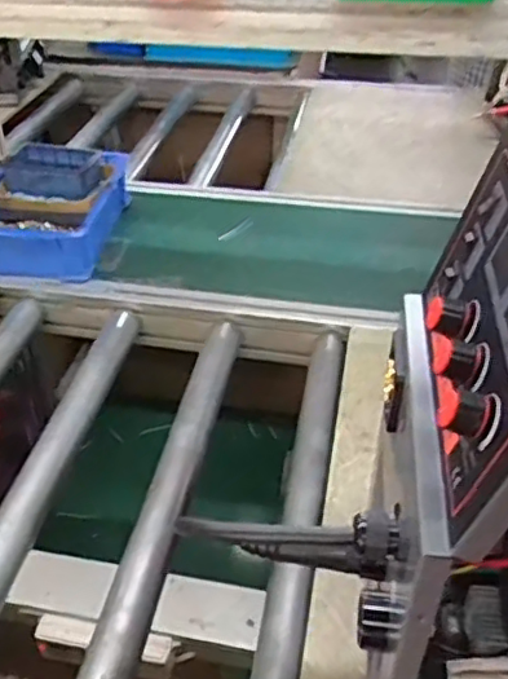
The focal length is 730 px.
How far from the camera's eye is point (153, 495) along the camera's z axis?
78.7 cm

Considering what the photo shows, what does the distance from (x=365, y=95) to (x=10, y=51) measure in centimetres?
80.2

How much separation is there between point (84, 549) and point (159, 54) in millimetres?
1237

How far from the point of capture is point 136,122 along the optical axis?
1921 millimetres

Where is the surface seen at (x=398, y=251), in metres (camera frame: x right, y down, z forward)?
(0.218, -0.132, 1.124)

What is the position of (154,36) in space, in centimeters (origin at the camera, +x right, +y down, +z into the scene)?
(-11.8, -35.5, 86.4)

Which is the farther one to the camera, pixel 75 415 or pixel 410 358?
pixel 75 415

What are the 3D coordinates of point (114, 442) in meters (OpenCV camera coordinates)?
(-0.369, 0.274, 1.900)

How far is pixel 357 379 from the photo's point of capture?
0.91 metres

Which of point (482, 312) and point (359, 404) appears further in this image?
point (359, 404)

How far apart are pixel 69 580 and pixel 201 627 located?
197 mm

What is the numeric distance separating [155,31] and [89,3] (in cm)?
8.4

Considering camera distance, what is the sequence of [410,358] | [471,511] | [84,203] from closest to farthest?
[471,511] → [410,358] → [84,203]

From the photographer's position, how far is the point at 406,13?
790mm

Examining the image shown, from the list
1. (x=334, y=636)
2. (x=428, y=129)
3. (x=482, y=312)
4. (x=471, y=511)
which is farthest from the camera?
(x=428, y=129)

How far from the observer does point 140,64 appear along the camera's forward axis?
190.3 centimetres

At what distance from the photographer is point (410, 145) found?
4.863 ft

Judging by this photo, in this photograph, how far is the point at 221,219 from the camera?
1.24 meters

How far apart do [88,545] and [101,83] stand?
3.903 ft

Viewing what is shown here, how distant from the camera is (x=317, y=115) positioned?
1716mm

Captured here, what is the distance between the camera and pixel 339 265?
1172mm

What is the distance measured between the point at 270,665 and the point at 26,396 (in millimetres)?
1163

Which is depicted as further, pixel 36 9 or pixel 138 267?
pixel 138 267
